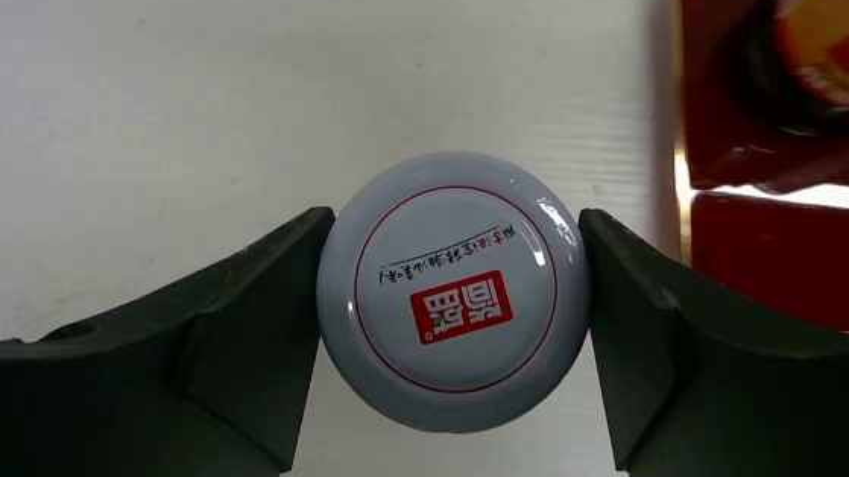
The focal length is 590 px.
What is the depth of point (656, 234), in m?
0.243
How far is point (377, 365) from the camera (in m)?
0.124
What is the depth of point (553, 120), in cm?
25.4
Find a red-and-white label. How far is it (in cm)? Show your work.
Position in the image: (453, 309)
Endpoints: (417, 320), (506, 294)
Apparent size = sqrt((506 - 417)**2 + (320 - 294)**2) = 93 px
Actual size ~ 2.0 cm
Depth = focal length * actual size / apparent size = 590 * 2.0 / 93 = 12.7 cm
